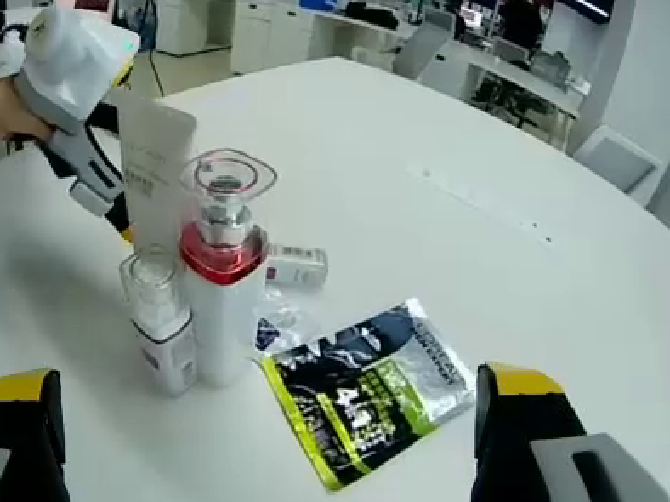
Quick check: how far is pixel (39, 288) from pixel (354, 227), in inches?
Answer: Roughly 13.2 in.
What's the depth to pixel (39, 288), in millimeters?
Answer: Roughly 241 mm.
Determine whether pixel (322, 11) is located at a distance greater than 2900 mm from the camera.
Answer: No.
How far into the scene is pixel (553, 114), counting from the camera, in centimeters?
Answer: Roughly 260.0 cm.
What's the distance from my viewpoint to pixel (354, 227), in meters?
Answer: Roughly 0.411 m.
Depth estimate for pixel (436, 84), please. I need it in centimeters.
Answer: Roughly 200.1 cm.
